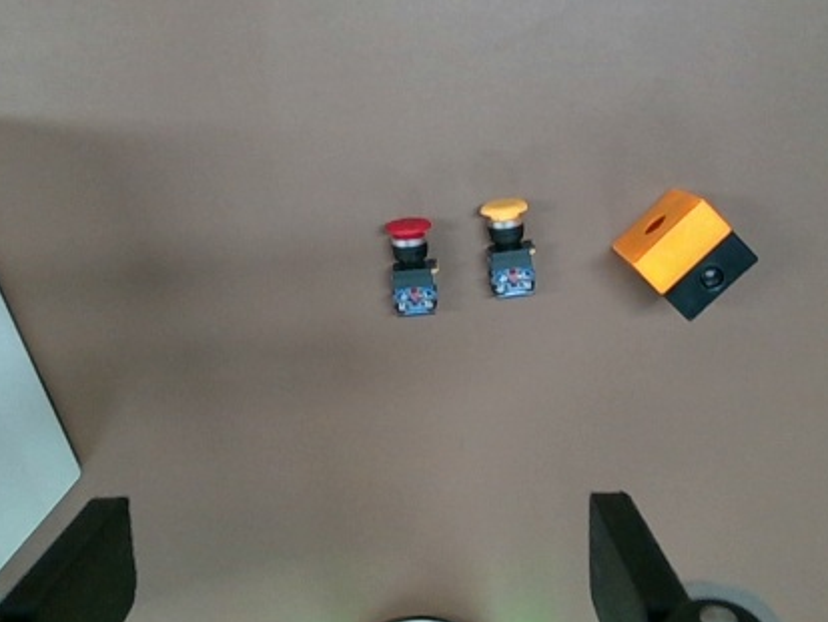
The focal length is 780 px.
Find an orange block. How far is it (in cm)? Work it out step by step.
Pixel: (672, 237)
Edge pixels: (636, 270), (708, 204)
Span in pixels = sqrt((708 - 636)^2 + (270 - 204)^2) = 98 px
True span ≈ 7.2 cm
Depth = focal length * true span / span in pixels = 780 * 7.2 / 98 = 57.3 cm
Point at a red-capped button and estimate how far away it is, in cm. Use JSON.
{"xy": [414, 227], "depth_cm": 62.9}
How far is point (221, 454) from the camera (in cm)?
69.8
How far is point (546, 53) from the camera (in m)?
0.629
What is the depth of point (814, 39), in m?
0.622
